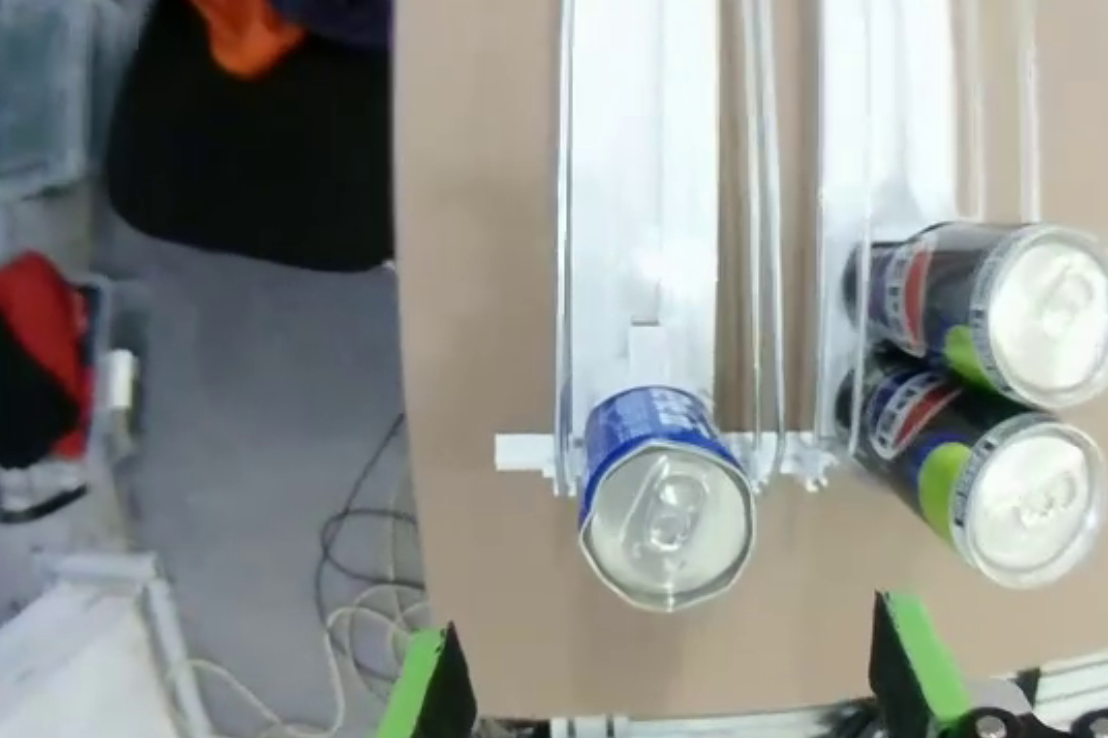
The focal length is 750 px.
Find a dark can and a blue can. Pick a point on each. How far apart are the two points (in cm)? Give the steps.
Dark can: at (1013, 306), depth ≈ 20.0 cm
Blue can: at (668, 499), depth ≈ 20.9 cm
Difference in the image plane ≈ 11.6 cm
Depth difference = 20.9 - 20.0 = 0.9 cm
Straight-line distance = sqrt(difference in the image plane^2 + depth difference^2) = sqrt(11.6^2 + 0.9^2) = 11.6 cm
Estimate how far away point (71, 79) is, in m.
0.94
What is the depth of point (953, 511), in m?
0.22
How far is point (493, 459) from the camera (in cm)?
35.0
